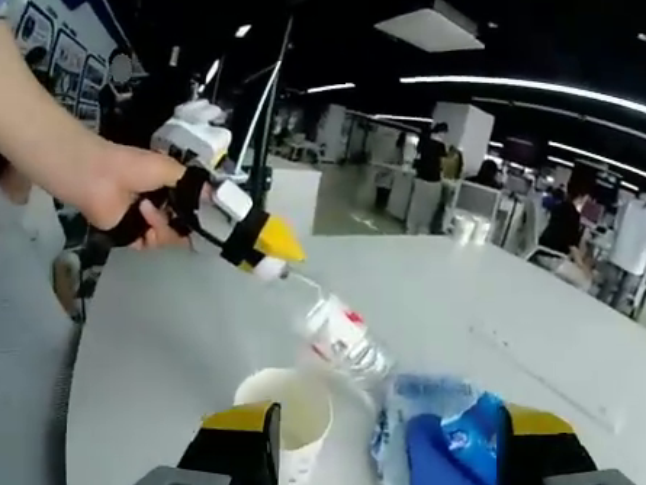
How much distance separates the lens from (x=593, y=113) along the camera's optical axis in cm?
320.4

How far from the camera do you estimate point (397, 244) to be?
2.706 ft

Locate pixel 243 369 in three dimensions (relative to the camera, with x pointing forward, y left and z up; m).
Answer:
(0.314, 0.094, -0.137)

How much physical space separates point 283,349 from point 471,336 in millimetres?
292

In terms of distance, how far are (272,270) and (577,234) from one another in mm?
2754

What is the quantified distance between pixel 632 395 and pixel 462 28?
10.972ft

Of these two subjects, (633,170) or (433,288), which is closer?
(433,288)

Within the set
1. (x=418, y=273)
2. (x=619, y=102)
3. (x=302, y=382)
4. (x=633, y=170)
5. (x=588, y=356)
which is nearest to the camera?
(x=302, y=382)

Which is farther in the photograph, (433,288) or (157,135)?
(433,288)

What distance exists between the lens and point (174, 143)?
24.1cm

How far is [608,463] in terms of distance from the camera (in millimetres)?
159

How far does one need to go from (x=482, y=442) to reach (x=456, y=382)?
0.283ft

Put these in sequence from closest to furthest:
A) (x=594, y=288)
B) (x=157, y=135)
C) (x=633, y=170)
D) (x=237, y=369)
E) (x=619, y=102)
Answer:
(x=157, y=135) → (x=237, y=369) → (x=594, y=288) → (x=619, y=102) → (x=633, y=170)

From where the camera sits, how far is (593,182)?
2.196 metres

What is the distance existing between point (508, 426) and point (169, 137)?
303 millimetres

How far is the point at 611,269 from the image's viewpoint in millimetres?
1648

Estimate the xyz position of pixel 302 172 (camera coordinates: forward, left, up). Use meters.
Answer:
(2.092, 0.150, 0.487)

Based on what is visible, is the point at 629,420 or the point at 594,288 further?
the point at 594,288

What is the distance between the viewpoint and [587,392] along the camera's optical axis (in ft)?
0.933

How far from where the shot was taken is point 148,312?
1.248 ft

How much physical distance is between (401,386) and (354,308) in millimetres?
190

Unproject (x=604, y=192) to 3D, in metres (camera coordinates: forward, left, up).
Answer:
(2.094, -2.771, 0.618)

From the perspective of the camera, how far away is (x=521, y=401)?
0.932 ft
